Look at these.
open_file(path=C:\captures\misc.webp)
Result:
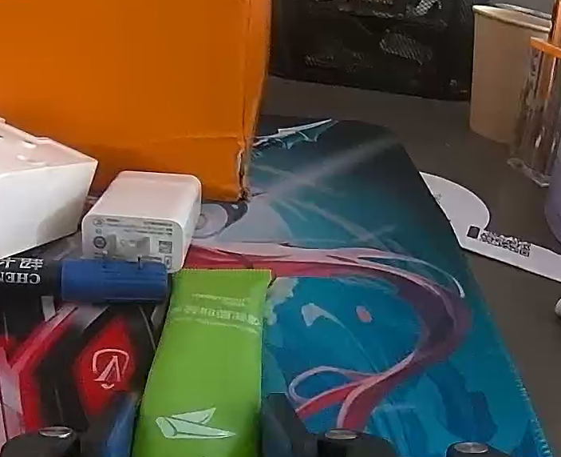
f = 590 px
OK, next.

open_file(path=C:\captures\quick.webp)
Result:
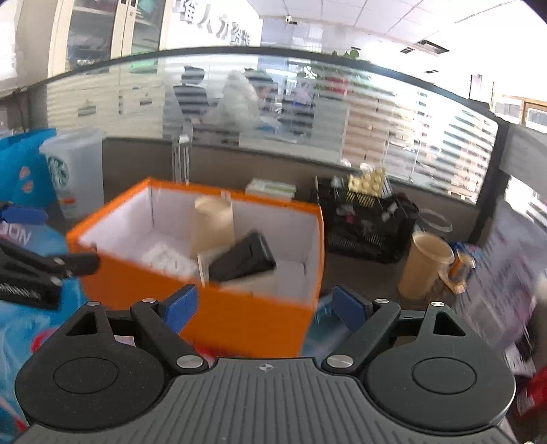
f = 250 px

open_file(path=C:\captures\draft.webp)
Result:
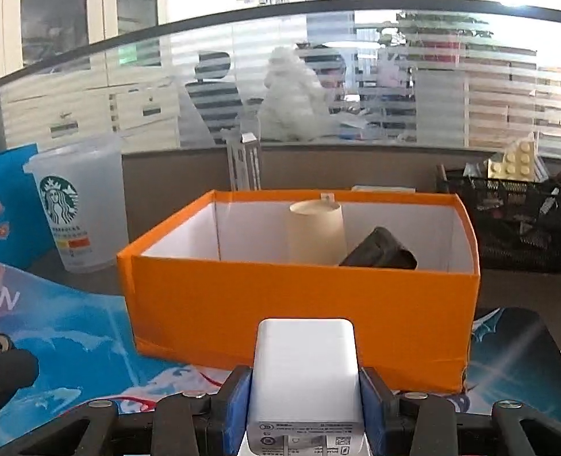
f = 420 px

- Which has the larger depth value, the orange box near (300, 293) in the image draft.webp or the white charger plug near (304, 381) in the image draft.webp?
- The orange box is further.
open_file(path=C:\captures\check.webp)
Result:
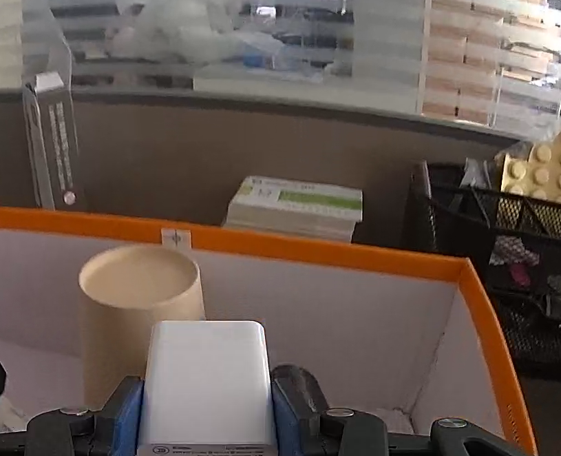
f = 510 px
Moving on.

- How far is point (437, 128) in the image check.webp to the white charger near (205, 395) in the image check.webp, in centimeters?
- 30.4 centimeters or so.
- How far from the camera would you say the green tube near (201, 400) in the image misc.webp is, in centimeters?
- Its depth is about 12.5 centimeters.
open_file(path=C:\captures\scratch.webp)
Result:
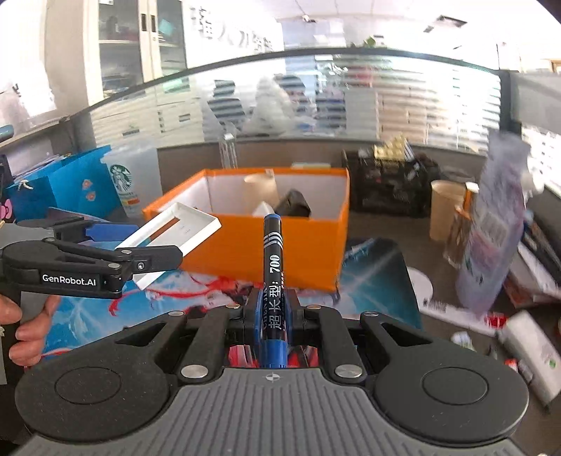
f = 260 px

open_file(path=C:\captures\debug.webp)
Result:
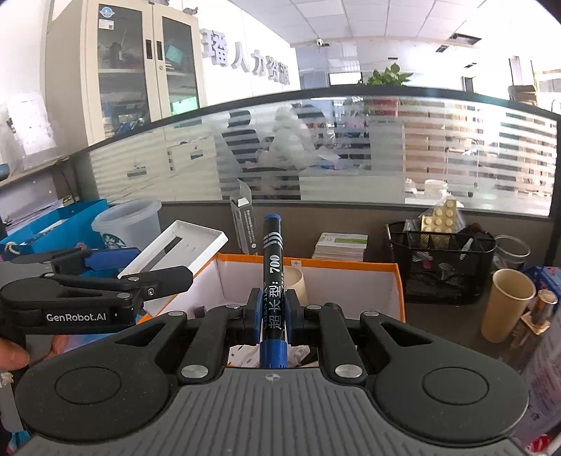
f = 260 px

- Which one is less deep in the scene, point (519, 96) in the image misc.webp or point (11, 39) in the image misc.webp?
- point (11, 39) in the image misc.webp
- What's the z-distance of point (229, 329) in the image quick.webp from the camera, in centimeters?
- About 22.6 centimeters from the camera.
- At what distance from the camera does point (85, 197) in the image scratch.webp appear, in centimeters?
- About 56.6 centimeters from the camera.
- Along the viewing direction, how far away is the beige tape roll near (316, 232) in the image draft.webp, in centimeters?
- Around 42.8 centimeters.
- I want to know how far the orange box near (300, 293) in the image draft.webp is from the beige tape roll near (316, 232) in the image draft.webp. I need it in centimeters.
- About 13.9 centimeters apart.
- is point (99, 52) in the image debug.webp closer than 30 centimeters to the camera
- No
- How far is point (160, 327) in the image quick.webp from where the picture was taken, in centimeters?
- I'd say 7.2 centimeters.
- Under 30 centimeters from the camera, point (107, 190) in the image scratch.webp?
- No
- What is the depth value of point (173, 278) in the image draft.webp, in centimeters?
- It's 32.8 centimeters away.
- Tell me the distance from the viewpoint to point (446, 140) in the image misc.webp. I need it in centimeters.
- Somewhere near 41.4 centimeters.
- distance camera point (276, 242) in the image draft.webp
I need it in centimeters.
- Its depth is about 50.8 centimeters.
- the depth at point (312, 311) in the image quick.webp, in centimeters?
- That's 19.8 centimeters.
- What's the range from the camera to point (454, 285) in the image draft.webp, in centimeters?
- The depth is 26.4 centimeters.
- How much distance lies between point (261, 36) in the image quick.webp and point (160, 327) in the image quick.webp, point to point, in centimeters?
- I get 531.1 centimeters.
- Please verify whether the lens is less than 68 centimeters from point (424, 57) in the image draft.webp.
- Yes
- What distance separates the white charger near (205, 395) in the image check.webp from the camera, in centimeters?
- Its depth is about 12.2 centimeters.
